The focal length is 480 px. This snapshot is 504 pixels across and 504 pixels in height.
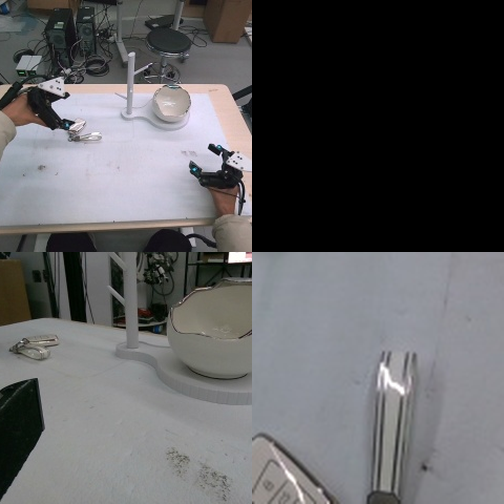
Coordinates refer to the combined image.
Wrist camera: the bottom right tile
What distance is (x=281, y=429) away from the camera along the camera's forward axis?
25.7cm

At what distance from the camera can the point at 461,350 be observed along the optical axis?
0.871 ft

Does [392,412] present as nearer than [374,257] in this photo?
Yes

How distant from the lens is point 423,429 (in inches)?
9.82

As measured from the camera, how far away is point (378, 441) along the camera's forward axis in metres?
0.236

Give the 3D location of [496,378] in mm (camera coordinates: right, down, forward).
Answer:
(60, 0, 257)

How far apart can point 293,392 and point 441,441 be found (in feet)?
0.276

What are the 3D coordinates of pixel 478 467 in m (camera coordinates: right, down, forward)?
(0.048, 0.043, 0.239)

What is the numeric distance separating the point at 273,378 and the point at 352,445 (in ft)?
0.201

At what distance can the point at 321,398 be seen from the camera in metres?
0.262

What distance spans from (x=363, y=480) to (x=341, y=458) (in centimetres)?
1.6

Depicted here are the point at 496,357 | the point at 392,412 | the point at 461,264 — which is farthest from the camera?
the point at 461,264

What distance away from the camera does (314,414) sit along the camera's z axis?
0.848 ft

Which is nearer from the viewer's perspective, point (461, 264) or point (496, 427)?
point (496, 427)

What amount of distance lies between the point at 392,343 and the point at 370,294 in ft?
0.120

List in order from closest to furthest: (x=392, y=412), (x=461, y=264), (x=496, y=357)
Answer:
(x=392, y=412) → (x=496, y=357) → (x=461, y=264)

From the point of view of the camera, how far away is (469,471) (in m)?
0.239

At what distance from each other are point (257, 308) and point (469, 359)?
131 mm

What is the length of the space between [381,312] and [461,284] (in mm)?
48

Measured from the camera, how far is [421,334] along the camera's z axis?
27.2cm

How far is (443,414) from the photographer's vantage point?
252 millimetres

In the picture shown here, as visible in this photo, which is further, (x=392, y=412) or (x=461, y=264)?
(x=461, y=264)

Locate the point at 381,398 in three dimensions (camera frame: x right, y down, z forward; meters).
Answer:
(0.001, 0.011, 0.244)
